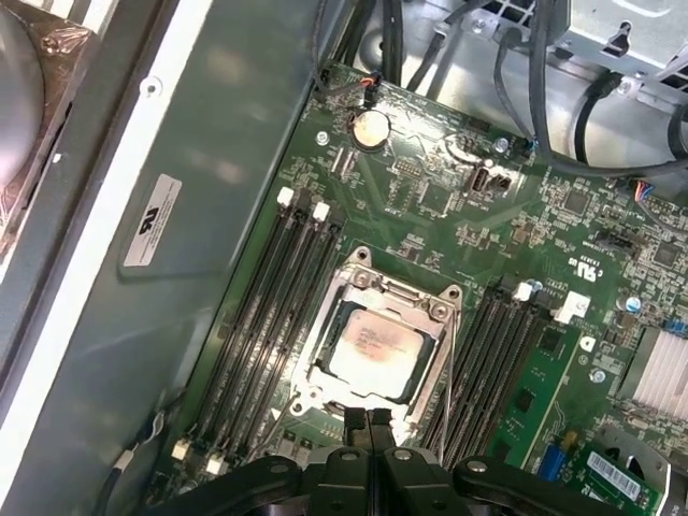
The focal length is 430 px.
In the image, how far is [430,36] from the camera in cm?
25.6

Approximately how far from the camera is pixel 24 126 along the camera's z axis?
252 mm

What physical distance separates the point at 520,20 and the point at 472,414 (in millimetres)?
225

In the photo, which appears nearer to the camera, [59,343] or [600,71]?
[59,343]

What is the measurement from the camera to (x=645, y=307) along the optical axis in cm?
23.8

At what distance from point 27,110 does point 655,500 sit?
0.373 meters

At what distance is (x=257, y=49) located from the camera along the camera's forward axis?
0.507 ft

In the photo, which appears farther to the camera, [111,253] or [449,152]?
[449,152]

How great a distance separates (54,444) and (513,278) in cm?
21.2

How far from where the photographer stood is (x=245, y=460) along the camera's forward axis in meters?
0.236

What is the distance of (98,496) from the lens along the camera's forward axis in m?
0.185

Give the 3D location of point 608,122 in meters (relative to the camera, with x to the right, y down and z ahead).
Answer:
(0.158, -0.083, 0.249)

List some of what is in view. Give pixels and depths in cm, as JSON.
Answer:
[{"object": "cpu", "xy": [372, 347], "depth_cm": 23.2}, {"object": "lowered cover", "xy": [399, 295], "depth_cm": 23.4}]

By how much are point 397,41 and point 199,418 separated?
0.803 ft

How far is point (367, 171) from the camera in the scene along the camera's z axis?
24.1 cm

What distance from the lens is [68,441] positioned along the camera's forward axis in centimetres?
13.7

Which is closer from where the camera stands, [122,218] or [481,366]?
[122,218]

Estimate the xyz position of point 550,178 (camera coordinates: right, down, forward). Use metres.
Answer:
(0.118, -0.047, 0.239)
